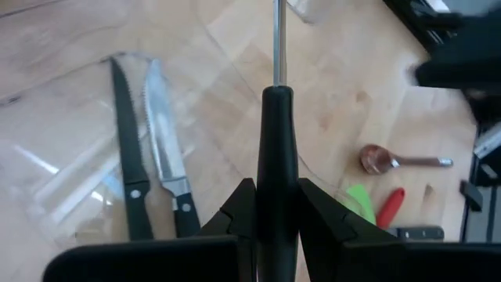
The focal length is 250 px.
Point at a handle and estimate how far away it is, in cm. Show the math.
Position in the image: (186, 220)
Edges: (174, 216), (196, 213)
Size in pixels = sqrt((196 - 174)**2 + (216 - 213)**2) = 22 px
True size ~ 1.7 cm
Distance = focal length * true size / size in pixels = 250 * 1.7 / 22 = 19.3 cm
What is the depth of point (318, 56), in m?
0.33
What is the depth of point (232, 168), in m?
0.24
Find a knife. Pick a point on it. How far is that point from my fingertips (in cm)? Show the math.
Where the fingertips would meet: at (276, 188), depth ~ 11.0 cm
Knife: at (167, 156), depth ~ 21.0 cm
Ahead = object depth - fingertip depth = 21.0 - 11.0 = 10.0 cm
Right of the fingertips ~ -8.0 cm
Down from the fingertips ~ -0.9 cm
Distance = sqrt(ahead**2 + right**2 + down**2) = sqrt(10.0**2 + (-8.0)**2 + (-0.9)**2) = 12.8 cm
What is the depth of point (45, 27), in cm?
20.3
